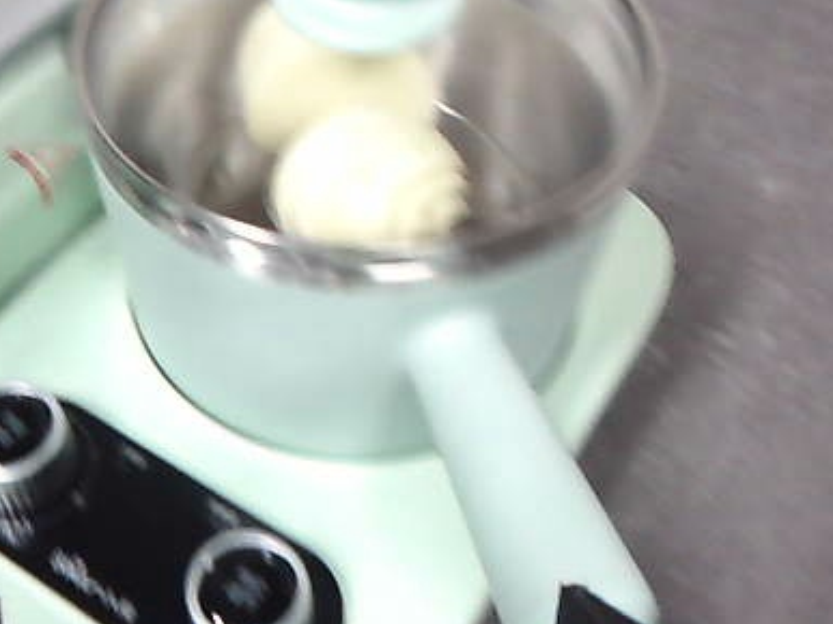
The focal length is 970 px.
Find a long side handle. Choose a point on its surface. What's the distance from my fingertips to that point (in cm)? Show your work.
Where the fingertips would meet: pixel (285, 621), depth ≈ 12.3 cm
Long side handle: pixel (545, 536), depth ≈ 20.8 cm
Ahead = object depth − fingertip depth = 20.8 − 12.3 = 8.5 cm
Right of the fingertips ≈ 5.6 cm
Down from the fingertips ≈ 0.2 cm
Distance = √(ahead² + right² + down²) = √(8.5² + 5.6² + 0.2²) = 10.2 cm
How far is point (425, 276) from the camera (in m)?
0.229
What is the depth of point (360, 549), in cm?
28.0
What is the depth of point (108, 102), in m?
0.274
